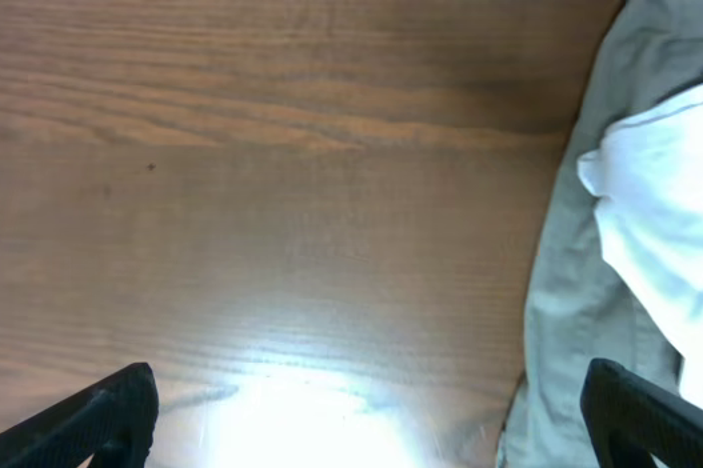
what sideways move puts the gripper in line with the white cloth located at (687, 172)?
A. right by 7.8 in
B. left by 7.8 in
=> A
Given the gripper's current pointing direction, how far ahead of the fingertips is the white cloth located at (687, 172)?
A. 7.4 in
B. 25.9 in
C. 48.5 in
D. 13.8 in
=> A
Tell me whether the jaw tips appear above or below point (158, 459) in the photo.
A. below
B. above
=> B
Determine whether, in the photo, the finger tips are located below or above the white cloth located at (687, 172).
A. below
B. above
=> A
